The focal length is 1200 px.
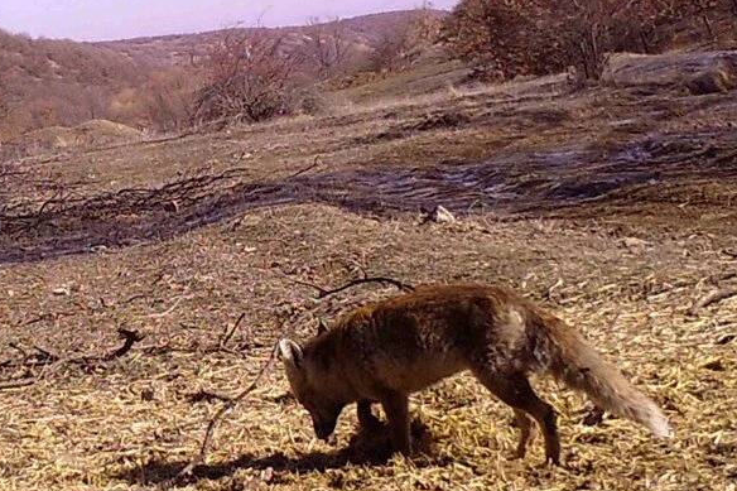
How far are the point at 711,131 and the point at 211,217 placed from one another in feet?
24.5

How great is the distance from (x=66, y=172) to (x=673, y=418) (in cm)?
2058

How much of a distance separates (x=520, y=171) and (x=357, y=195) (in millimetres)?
2443

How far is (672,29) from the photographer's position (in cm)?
4502

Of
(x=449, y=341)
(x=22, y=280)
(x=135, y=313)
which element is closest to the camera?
(x=449, y=341)

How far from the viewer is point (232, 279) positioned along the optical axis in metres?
10.3

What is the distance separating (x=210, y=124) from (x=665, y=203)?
2361 centimetres

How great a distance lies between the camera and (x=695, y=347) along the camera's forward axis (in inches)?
276

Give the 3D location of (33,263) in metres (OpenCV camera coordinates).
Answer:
(-3.73, 0.20, 13.26)

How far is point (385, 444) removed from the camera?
620 cm

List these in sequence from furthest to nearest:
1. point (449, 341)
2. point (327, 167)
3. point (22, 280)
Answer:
point (327, 167)
point (22, 280)
point (449, 341)

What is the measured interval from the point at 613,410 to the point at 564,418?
71 centimetres

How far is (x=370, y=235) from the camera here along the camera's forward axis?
37.9 feet

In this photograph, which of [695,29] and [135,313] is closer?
[135,313]

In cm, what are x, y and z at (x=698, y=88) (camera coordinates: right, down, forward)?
(628, -298, 2322)

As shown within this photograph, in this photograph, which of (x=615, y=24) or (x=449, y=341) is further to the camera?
(x=615, y=24)

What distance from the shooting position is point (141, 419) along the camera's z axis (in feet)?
22.9

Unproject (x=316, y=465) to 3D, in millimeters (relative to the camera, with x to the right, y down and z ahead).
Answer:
(-269, 1127, 6158)

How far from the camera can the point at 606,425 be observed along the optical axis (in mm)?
6166

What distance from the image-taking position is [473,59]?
49082 mm

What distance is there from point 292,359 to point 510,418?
1221 mm

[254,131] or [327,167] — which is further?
[254,131]

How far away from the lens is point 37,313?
10.1m
